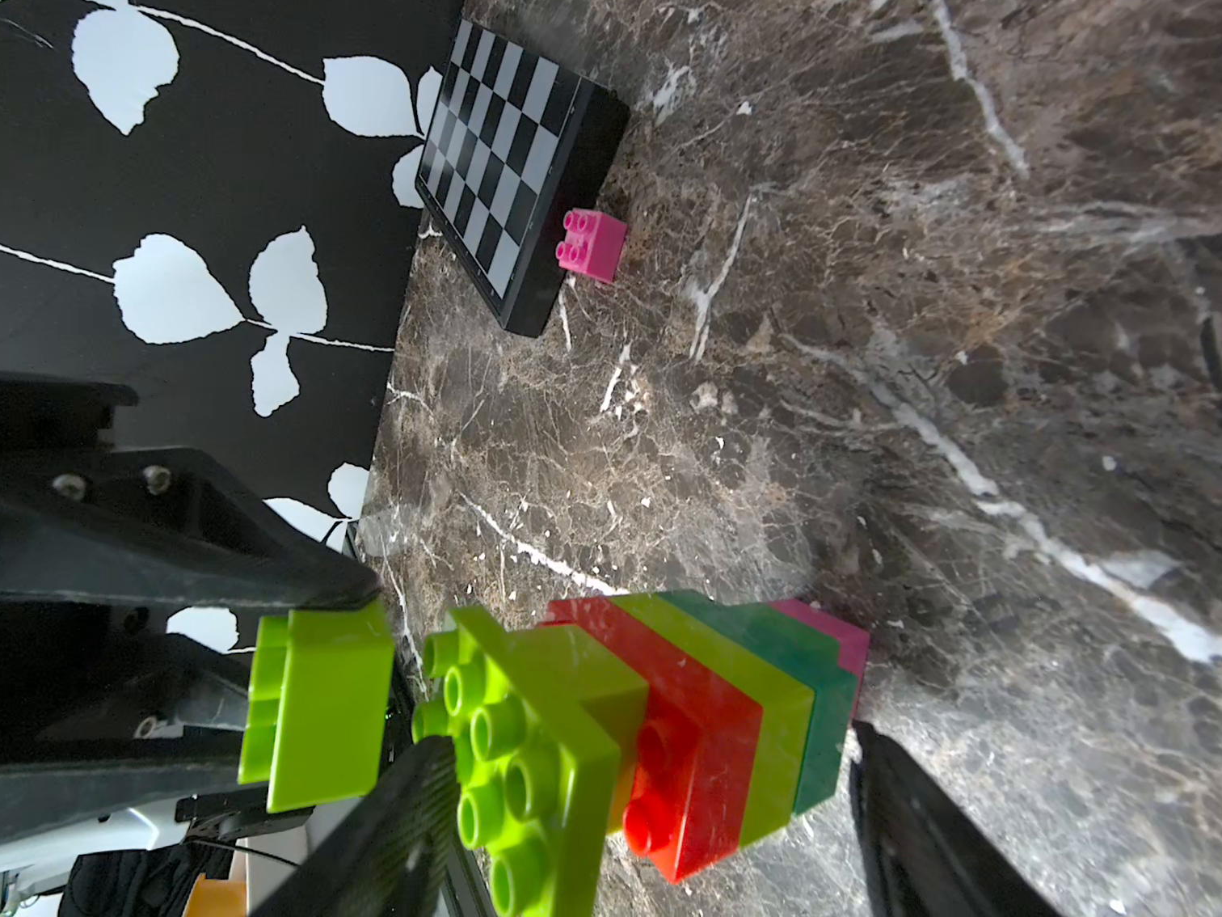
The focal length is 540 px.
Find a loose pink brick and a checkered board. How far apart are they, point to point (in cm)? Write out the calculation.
Loose pink brick: pixel (592, 241), depth ≈ 29.7 cm
Checkered board: pixel (518, 155), depth ≈ 35.4 cm
Offset in the image plane ≈ 9.1 cm
Depth offset = 35.4 - 29.7 = 5.7 cm
Total distance = sqrt(offset in the image plane^2 + depth offset^2) = sqrt(9.1^2 + 5.7^2) = 10.7 cm
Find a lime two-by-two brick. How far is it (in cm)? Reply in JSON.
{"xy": [318, 703], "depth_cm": 11.0}
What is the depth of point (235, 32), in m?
0.50
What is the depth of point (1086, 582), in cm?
13.9
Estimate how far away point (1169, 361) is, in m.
0.13
